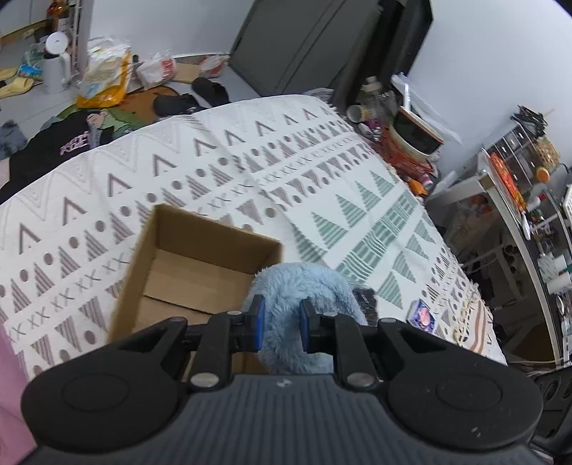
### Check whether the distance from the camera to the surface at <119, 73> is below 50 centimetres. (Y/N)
N

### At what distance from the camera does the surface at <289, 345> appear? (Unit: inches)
Somewhere near 5.3 inches.

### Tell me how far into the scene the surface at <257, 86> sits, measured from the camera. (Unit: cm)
Looks like 138.3 centimetres.

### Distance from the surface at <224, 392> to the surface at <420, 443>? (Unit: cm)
The distance is about 4.6 centimetres.

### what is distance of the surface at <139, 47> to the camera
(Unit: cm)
Roughly 88.8 centimetres from the viewpoint.

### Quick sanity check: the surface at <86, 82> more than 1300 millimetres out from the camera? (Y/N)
N

